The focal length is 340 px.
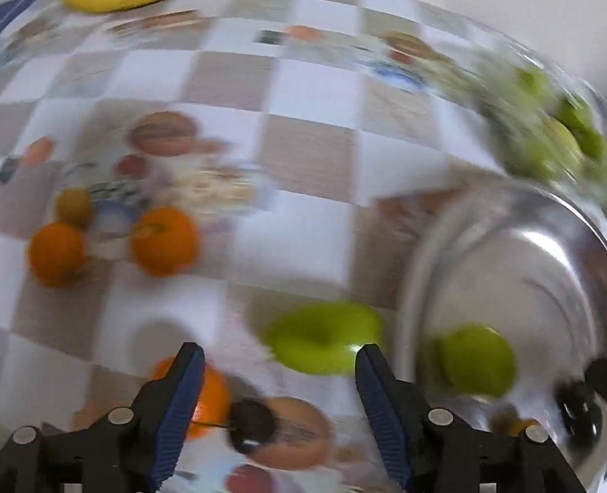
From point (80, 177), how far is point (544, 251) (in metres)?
0.34

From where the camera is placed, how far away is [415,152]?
0.770 ft

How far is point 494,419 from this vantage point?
0.17m

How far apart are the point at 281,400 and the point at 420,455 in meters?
0.11

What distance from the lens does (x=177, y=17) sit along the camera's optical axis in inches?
10.50

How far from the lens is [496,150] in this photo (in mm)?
252

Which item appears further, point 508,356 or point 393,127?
point 393,127

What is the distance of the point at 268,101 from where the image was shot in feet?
0.77

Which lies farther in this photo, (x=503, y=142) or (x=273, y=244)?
(x=503, y=142)

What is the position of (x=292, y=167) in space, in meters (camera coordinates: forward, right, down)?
(0.216, -0.007, -0.050)

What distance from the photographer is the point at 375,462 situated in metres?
0.16

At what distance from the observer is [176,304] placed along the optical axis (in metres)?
0.18

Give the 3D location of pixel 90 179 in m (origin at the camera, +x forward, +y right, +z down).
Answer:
(0.195, -0.142, -0.047)

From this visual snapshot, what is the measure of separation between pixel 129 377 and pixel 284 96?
0.21 m

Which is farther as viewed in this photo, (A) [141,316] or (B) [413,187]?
(B) [413,187]

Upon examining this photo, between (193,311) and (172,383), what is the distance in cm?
9.4

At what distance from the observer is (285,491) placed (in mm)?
148

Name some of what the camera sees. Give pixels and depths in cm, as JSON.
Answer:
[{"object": "tablecloth", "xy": [310, 157], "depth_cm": 22.0}]
